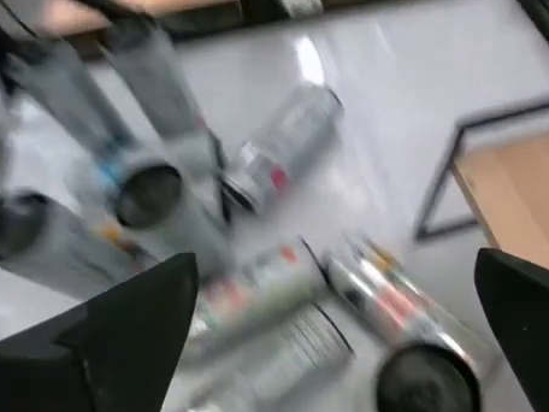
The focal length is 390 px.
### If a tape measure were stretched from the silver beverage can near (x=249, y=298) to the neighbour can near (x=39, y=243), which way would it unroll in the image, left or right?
left

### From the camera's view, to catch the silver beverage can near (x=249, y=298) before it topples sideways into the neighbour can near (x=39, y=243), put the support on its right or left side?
left

